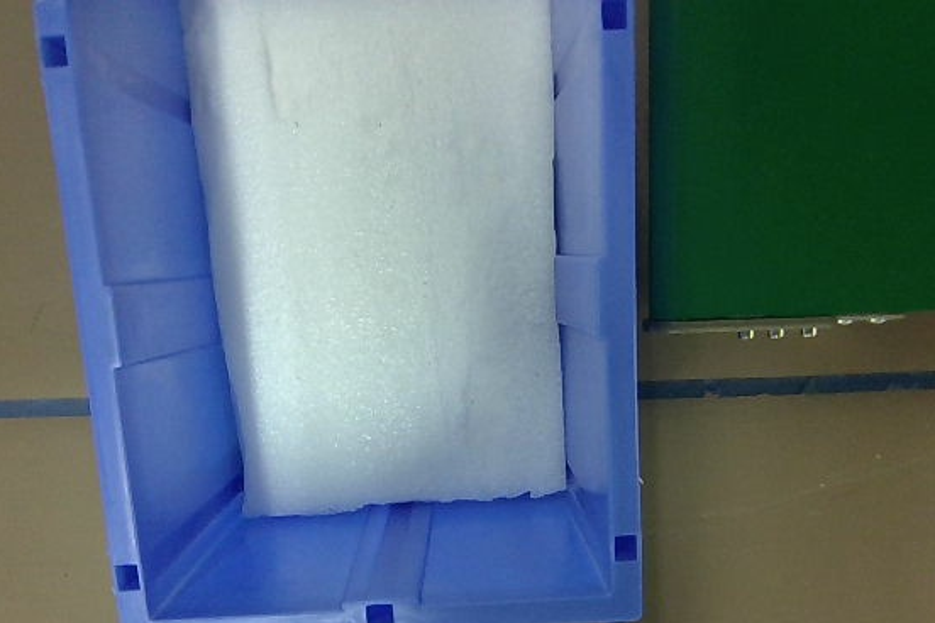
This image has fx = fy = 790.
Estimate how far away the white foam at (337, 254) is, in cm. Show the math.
Actual size ≈ 16.7 cm
Edge pixels: (213, 258), (555, 247)
Apparent size = √((555 − 213)² + (258 − 247)²) = 342 px
Depth = focal length × actual size / apparent size = 790 × 16.7 / 342 = 38.6 cm
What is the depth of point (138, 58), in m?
0.332
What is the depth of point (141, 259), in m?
0.328
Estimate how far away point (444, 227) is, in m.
0.385
